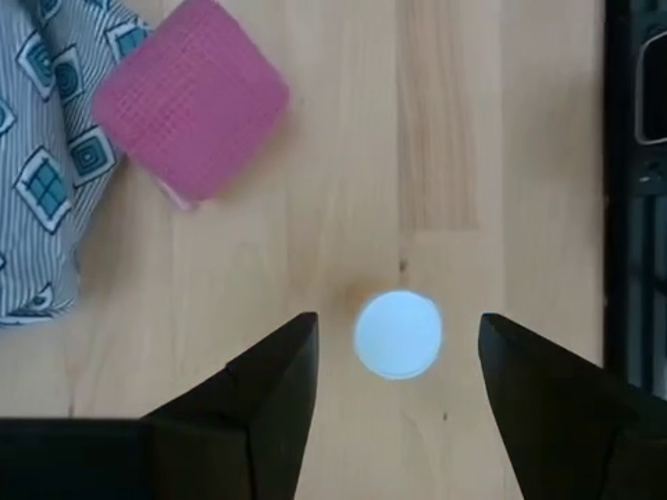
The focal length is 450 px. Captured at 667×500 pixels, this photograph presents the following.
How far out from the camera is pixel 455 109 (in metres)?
0.192

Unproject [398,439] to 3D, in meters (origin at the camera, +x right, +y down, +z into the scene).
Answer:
(0.029, 0.085, 0.198)

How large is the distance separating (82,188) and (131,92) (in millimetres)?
50

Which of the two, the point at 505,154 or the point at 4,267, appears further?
the point at 505,154

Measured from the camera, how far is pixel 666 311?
0.197m

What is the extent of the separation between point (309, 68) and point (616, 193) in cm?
14.7

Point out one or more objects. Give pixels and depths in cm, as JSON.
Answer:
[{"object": "small white-capped bottle", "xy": [399, 334], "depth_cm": 12.7}, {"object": "pink roll", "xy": [193, 97], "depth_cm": 14.2}]

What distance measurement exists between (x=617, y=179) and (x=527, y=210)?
0.143 feet

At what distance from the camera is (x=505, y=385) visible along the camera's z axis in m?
0.089

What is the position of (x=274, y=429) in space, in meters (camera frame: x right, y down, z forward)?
(-0.009, 0.027, 0.068)

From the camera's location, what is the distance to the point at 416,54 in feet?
0.624

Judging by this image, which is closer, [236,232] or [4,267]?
[4,267]

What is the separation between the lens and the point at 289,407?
0.077 metres

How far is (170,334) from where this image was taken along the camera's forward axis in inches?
7.39

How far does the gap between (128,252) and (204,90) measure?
0.078m

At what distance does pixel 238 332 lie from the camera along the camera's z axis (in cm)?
19.1

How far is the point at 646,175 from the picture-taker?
18.8cm
